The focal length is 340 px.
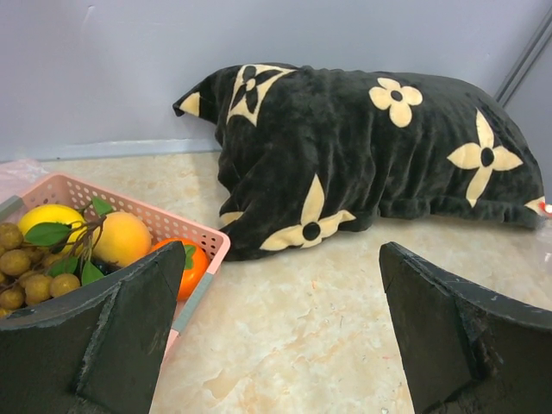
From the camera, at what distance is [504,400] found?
0.07m

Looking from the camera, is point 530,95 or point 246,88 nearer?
point 246,88

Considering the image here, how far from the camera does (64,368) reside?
69 mm

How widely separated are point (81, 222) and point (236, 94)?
1.058ft

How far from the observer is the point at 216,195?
62.8cm

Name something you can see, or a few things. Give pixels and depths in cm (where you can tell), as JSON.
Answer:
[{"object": "orange persimmon-like fruit", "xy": [191, 263], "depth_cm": 44.1}, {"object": "orange ball", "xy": [123, 237], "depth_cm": 43.4}, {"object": "yellow ball", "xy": [52, 217]}]

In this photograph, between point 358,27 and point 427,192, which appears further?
point 358,27

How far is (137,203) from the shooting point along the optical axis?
474mm

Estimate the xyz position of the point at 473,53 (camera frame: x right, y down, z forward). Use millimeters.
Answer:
(455, -363, 783)

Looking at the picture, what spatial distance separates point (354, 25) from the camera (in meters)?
0.66

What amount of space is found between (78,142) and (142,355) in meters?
0.68

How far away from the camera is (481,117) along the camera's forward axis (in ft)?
1.97

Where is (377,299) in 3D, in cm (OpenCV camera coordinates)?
(14.9, 14.2, 51.7)

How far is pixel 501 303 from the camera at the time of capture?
82mm

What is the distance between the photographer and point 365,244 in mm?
594

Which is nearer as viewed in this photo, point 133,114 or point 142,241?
point 142,241

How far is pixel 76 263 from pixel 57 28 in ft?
1.29

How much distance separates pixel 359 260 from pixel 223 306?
23.8 centimetres
